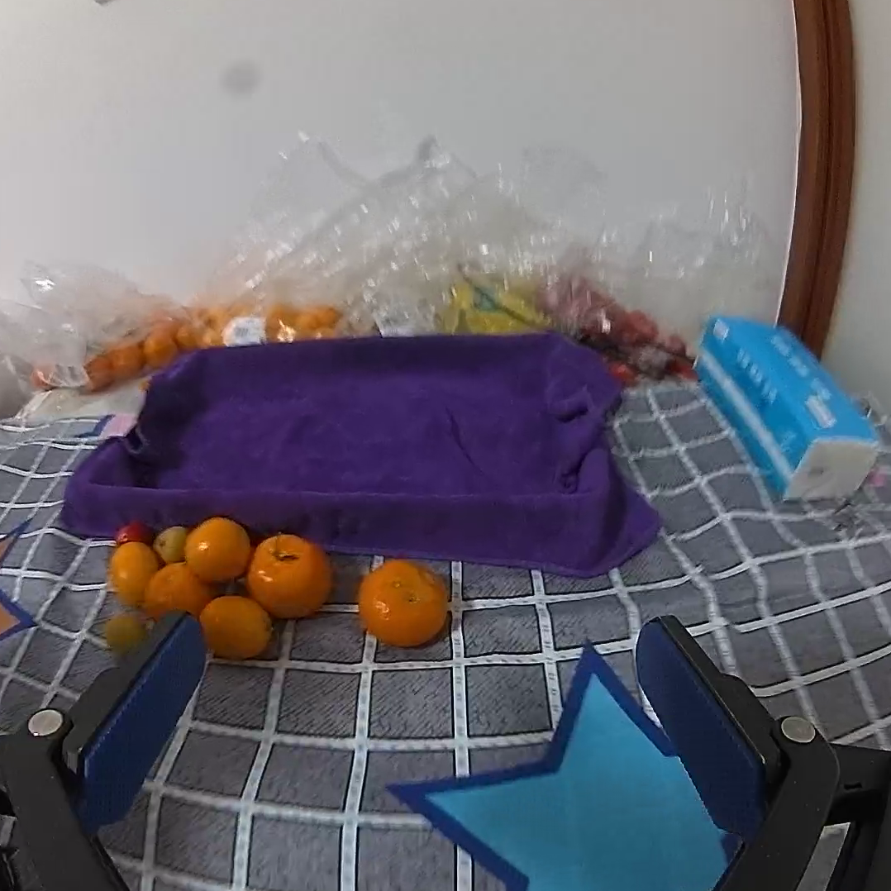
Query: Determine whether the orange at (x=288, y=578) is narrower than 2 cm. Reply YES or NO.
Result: NO
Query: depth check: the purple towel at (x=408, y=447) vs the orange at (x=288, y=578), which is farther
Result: purple towel
